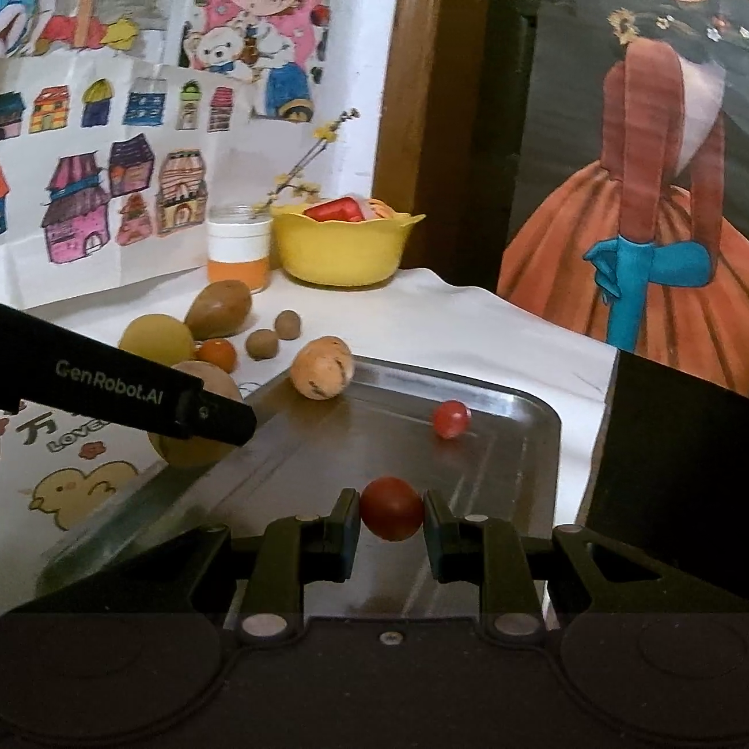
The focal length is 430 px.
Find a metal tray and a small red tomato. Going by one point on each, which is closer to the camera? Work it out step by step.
Metal tray: at (307, 451), depth: about 26.0 cm
Small red tomato: at (391, 505), depth: about 14.2 cm
Depths: 14.2 < 26.0
Closer to the camera: small red tomato
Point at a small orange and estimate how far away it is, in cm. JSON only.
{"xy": [218, 352], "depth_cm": 32.1}
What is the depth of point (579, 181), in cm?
67.5
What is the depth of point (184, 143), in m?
0.399
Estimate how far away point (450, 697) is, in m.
0.043
